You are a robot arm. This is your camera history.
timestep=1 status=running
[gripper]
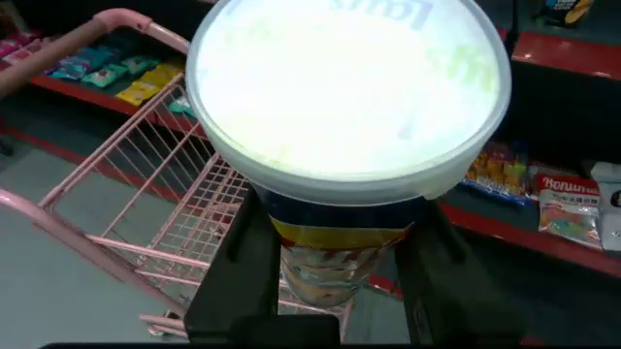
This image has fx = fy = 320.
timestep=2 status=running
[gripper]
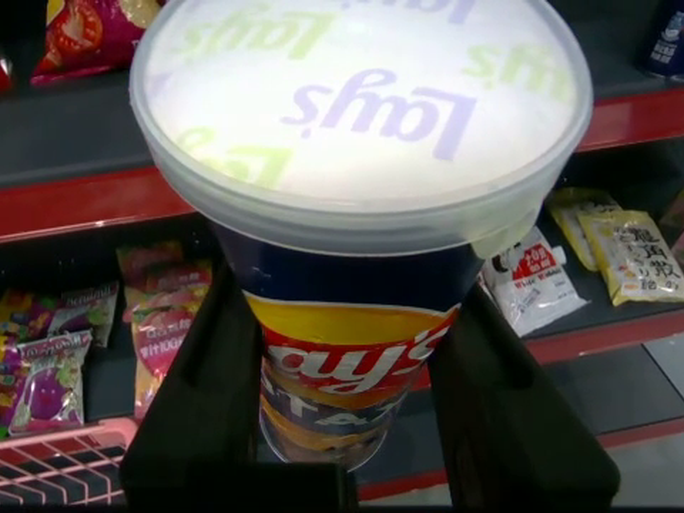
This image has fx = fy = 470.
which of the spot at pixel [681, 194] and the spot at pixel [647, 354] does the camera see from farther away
the spot at pixel [647, 354]
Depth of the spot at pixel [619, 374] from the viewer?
approx. 1115 mm
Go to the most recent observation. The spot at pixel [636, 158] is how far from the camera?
approx. 966 mm
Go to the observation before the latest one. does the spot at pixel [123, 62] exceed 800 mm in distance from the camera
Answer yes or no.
yes
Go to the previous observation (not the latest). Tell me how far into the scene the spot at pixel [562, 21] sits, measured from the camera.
approx. 477 mm
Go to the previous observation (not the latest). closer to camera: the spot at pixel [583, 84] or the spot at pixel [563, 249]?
the spot at pixel [583, 84]
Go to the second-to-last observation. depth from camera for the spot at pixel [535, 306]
approx. 1012 mm
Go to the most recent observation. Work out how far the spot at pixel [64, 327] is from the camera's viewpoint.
approx. 706 mm
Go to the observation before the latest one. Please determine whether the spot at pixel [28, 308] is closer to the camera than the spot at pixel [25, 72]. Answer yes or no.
no
